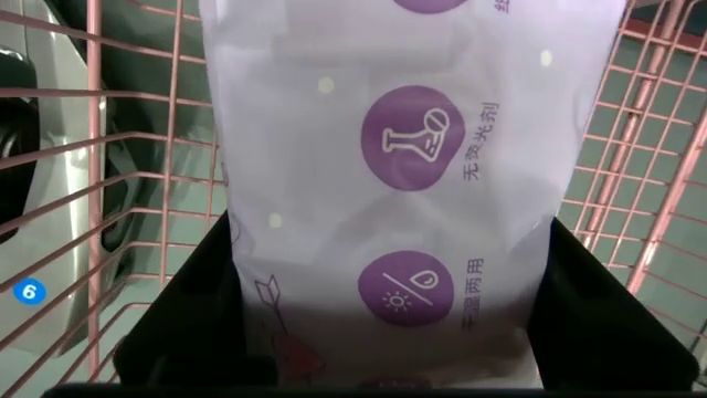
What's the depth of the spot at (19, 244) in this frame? Around 22.1 inches.
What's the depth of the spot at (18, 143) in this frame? Around 21.9 inches.
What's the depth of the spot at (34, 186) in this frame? Around 21.3 inches.
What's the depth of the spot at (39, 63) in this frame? Around 19.8 inches.
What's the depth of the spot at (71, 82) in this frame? Around 20.2 inches.
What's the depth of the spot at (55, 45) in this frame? Around 19.7 inches.
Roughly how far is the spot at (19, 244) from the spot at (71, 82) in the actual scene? Around 10.6 inches.
